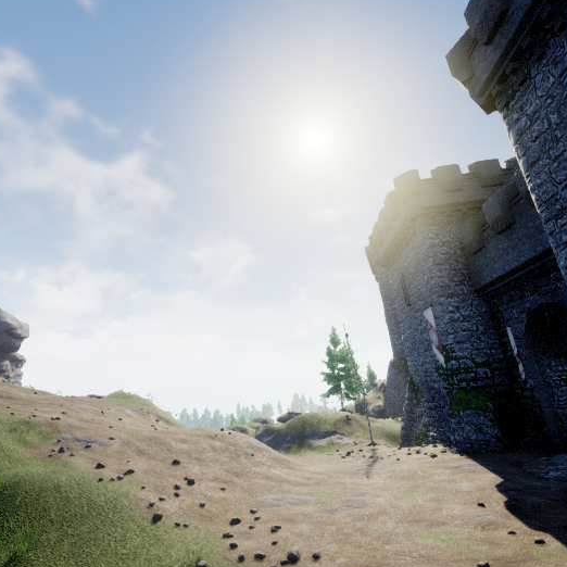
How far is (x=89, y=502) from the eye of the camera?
35.7 ft

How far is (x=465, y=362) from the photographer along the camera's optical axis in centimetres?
2123

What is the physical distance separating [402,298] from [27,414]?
87.3ft

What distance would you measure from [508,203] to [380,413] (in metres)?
37.2

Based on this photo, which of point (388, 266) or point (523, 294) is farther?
point (388, 266)

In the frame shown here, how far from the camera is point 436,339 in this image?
23.4m

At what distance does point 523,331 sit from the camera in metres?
19.1

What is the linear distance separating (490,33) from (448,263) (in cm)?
1323

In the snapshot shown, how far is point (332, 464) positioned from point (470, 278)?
46.6ft

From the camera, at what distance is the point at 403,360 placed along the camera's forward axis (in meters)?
49.4

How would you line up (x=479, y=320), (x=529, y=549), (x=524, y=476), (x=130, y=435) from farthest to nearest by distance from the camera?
1. (x=479, y=320)
2. (x=130, y=435)
3. (x=524, y=476)
4. (x=529, y=549)

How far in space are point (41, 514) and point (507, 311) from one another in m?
22.5

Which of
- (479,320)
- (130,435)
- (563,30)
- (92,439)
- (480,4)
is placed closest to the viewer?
(563,30)

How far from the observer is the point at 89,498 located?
11070mm

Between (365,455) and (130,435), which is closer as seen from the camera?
(130,435)

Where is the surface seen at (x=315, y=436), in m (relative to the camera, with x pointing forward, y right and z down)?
(30.44, 2.59, 12.79)

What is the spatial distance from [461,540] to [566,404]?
13.2 m

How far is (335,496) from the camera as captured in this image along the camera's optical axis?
42.9ft

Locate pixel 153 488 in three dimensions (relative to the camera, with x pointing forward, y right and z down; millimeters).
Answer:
(12369, -4597, 7134)

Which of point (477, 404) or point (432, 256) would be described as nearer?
point (477, 404)

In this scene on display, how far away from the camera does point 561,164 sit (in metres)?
11.4

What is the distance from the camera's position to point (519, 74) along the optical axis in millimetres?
12409

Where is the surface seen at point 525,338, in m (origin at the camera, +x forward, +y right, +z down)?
(18.64, 12.23, 2.70)
